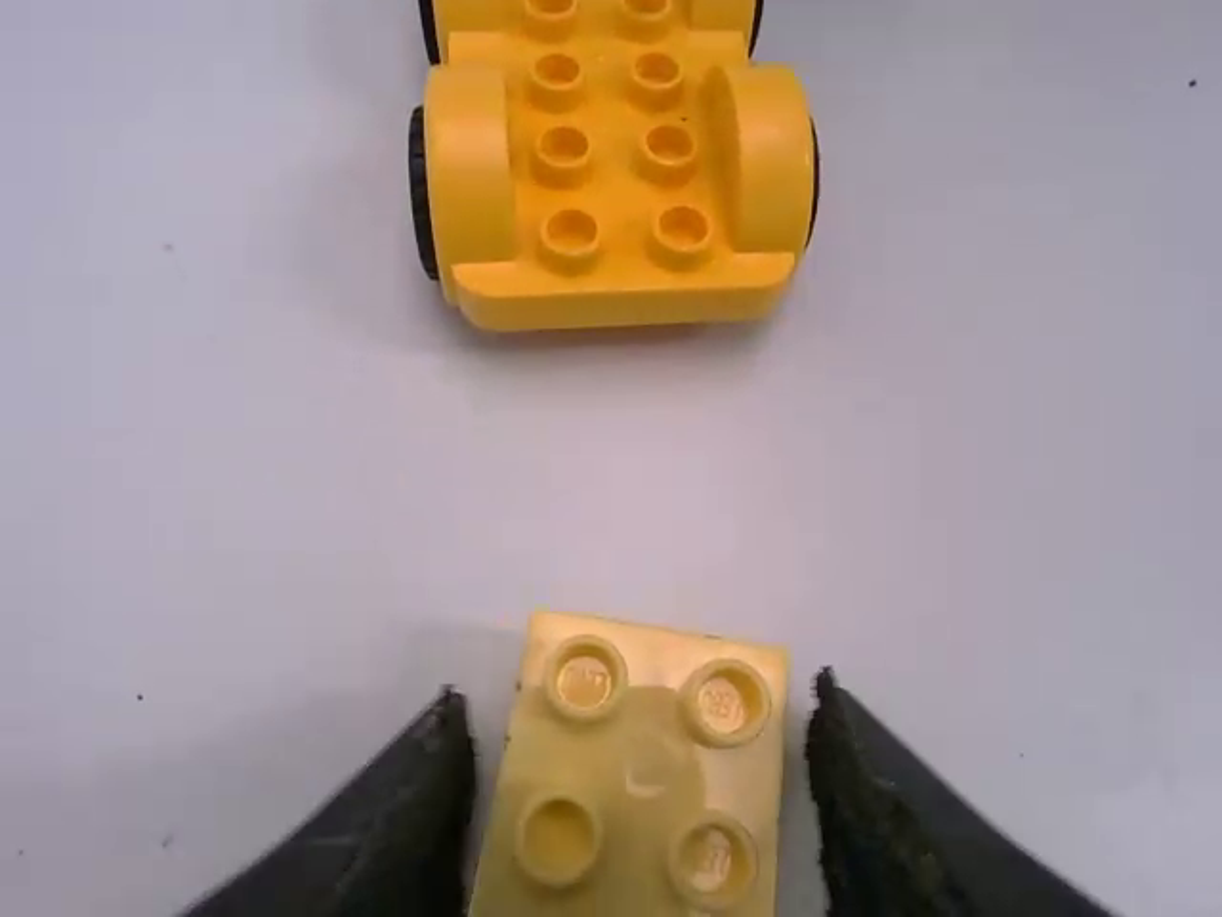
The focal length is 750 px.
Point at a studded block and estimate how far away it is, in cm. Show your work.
Pixel: (650, 784)
Endpoints: (501, 763), (782, 779)
Apparent size = √((782 − 501)² + (779 − 763)²) = 281 px
Real size ≈ 3.1 cm
Depth = focal length × real size / apparent size = 750 × 3.1 / 281 = 8.3 cm
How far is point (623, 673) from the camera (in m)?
0.085
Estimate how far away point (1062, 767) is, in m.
0.106
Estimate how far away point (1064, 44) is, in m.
0.167
